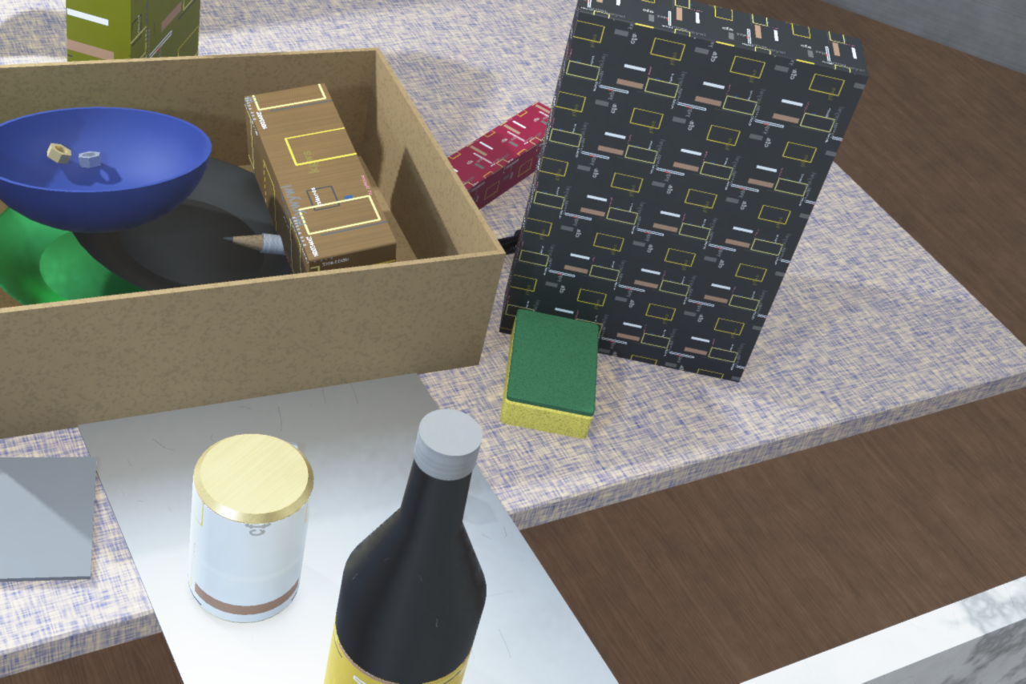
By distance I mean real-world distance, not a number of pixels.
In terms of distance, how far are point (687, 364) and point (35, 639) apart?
0.571 metres

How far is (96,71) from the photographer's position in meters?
1.123

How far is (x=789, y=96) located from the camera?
3.200 feet

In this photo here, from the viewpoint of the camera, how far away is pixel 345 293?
0.997 metres

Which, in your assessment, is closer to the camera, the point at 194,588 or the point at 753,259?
the point at 194,588

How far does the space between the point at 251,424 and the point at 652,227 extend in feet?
1.141

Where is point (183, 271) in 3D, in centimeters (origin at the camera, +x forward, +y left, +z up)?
(107.3, 26.3, 5.7)

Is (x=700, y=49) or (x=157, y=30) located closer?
(x=700, y=49)

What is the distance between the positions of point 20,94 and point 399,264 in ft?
1.220

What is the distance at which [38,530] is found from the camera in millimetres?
900

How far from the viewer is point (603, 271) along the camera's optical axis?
109.6 centimetres

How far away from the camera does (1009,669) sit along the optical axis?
69.6cm

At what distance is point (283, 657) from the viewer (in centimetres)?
86.8

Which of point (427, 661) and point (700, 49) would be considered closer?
point (427, 661)

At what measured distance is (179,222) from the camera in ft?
3.673

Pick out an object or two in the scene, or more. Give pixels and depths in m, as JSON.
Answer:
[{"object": "box", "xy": [314, 183], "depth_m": 1.064}, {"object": "can", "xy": [248, 527], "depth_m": 0.813}]

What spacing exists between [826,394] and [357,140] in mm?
498

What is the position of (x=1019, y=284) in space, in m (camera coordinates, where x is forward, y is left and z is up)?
(2.561, -0.968, 0.109)
